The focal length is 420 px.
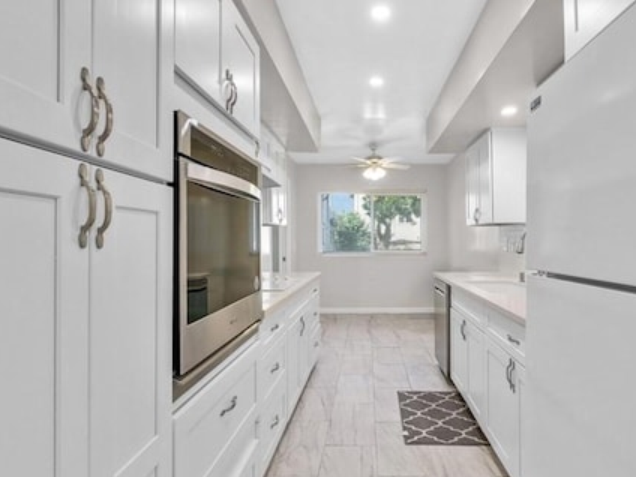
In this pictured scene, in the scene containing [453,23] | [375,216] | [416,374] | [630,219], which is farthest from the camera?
[375,216]

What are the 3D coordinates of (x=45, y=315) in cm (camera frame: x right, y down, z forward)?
(-42, 12, 72)

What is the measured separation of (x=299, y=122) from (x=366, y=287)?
4.01 metres

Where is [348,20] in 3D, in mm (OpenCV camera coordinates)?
(206, -1360, 2573)

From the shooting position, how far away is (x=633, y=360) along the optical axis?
72 cm

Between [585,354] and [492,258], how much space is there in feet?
14.6

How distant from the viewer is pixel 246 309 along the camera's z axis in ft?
5.62

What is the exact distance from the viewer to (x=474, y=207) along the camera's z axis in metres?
4.29

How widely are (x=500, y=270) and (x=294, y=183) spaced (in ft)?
12.3

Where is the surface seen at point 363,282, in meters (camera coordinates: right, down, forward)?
(0.83, 0.76, 7.15)

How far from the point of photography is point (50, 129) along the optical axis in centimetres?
72

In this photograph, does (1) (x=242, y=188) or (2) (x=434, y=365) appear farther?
(2) (x=434, y=365)

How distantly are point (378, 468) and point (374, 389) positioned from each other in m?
1.25

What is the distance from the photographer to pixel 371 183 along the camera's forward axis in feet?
23.4

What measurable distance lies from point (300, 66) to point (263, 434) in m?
2.62

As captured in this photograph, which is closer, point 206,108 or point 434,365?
point 206,108

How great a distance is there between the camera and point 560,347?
1.01 m

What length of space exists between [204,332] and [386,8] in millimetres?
2112

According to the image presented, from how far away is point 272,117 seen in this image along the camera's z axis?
144 inches

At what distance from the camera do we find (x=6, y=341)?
65cm

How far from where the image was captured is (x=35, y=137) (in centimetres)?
69

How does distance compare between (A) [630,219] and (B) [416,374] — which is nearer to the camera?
(A) [630,219]

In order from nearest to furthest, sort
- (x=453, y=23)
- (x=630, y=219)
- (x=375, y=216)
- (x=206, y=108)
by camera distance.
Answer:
1. (x=630, y=219)
2. (x=206, y=108)
3. (x=453, y=23)
4. (x=375, y=216)
